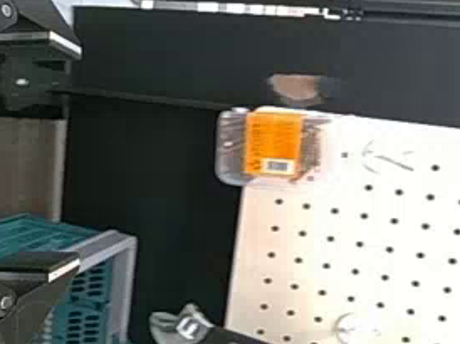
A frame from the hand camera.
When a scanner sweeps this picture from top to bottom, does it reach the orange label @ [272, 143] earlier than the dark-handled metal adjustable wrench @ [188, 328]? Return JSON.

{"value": "yes"}

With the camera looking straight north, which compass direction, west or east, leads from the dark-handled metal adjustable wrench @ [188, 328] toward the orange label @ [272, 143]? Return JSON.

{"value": "east"}

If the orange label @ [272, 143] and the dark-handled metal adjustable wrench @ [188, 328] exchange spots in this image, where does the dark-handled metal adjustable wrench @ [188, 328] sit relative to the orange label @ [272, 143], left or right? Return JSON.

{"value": "right"}

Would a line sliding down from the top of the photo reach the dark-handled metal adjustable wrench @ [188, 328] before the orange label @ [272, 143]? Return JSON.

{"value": "no"}

